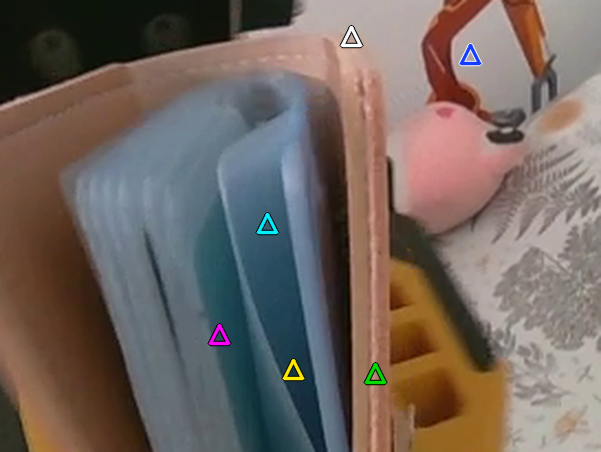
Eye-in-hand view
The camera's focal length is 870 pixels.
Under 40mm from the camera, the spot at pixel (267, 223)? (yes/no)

no

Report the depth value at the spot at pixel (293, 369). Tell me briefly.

87mm or so.

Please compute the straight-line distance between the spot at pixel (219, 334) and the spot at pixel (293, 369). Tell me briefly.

Roughly 8mm.

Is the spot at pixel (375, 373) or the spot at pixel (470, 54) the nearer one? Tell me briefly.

The spot at pixel (375, 373), by the look of it.

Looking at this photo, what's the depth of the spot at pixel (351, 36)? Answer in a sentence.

The depth is 740mm.

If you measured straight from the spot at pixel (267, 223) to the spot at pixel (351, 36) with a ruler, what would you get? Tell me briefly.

Looks like 677mm.

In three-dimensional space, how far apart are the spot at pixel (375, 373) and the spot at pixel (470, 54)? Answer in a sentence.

My estimate is 728mm.

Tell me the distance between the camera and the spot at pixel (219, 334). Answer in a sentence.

It's about 86mm away.

